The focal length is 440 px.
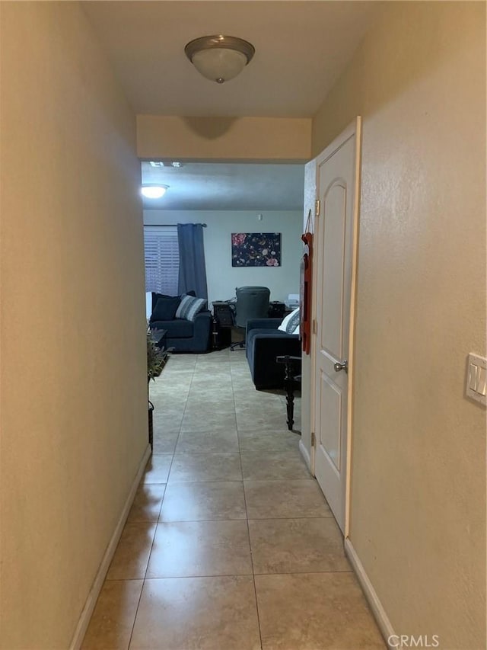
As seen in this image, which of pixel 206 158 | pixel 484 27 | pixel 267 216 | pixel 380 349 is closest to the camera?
pixel 484 27

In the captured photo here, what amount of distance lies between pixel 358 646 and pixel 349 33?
235 cm

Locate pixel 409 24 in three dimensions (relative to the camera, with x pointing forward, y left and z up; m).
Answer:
(1.41, -0.53, 0.96)

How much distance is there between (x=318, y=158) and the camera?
8.50 feet

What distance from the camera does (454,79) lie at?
3.71 feet

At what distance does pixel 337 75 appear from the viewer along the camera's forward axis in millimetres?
2186

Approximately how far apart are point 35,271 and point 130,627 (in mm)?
1372

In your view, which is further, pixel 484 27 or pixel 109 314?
pixel 109 314

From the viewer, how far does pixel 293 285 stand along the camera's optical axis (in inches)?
314

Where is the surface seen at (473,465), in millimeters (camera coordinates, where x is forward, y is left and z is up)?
(1056, -549, -334)

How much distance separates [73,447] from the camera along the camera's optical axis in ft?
5.06

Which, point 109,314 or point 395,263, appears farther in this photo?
point 109,314

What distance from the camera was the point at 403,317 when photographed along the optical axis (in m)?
1.45

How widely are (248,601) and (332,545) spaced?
55cm

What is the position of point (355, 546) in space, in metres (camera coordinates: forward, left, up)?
(1.98, -0.50, -0.99)

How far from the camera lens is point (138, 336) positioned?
2873 mm

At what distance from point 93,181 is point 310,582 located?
6.34 ft

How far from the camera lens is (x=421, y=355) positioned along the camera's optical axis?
133 centimetres

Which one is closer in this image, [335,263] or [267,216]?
[335,263]

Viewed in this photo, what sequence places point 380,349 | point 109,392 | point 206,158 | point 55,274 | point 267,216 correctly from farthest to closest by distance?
1. point 267,216
2. point 206,158
3. point 109,392
4. point 380,349
5. point 55,274

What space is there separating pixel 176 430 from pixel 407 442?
2.60 metres

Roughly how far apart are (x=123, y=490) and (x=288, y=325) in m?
3.38

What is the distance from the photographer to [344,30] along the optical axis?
1.77m
